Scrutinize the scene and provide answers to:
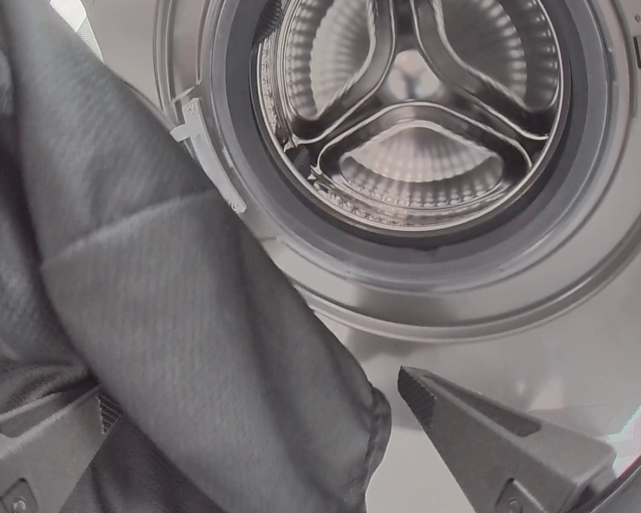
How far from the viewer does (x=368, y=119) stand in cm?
45.9

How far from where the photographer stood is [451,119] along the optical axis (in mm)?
412

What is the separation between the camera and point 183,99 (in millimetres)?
242

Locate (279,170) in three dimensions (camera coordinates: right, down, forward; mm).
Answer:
(-45, -99, 313)

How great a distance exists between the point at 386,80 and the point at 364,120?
0.081 metres

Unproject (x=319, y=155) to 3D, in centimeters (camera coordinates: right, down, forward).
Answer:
(0.2, -19.8, 54.0)

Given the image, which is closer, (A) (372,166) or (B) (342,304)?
(B) (342,304)

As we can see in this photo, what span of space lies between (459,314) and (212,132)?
307mm

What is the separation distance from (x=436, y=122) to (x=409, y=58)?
109mm

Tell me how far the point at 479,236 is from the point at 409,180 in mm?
282

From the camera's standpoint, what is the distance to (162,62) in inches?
8.49

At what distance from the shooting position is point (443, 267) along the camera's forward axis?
246 millimetres

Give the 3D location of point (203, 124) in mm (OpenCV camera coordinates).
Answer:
(-115, -135, 250)

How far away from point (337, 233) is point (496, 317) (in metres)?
0.181

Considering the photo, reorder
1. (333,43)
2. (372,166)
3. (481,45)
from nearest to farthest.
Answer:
(481,45) → (333,43) → (372,166)

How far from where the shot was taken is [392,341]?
0.319 m

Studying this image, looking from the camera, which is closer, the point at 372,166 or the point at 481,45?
the point at 481,45

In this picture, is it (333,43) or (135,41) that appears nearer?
(135,41)

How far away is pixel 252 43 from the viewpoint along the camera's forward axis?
221 millimetres

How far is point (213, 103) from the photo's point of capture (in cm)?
22.5

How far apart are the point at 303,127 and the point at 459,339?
0.448 metres

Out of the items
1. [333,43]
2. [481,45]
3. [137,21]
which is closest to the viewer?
[137,21]

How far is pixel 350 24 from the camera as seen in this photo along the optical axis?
1.244ft
